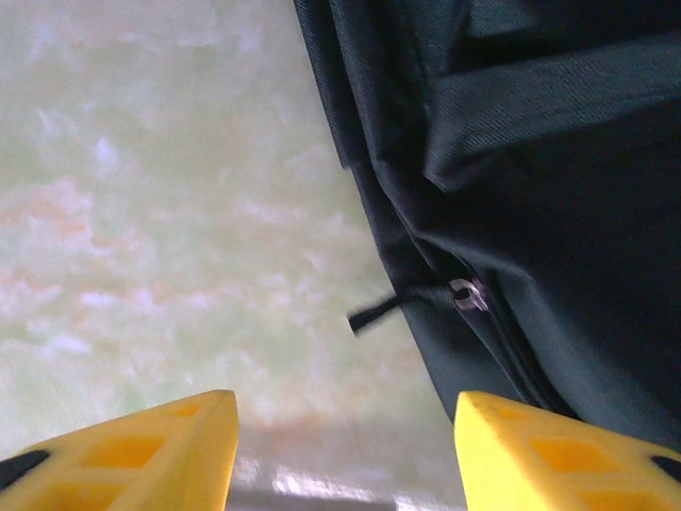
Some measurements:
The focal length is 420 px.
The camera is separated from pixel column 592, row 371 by fifteen centimetres.
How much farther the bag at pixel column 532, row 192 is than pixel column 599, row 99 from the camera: four centimetres.
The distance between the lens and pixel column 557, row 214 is nineteen centimetres.
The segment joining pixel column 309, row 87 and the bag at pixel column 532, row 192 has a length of twelve centimetres.
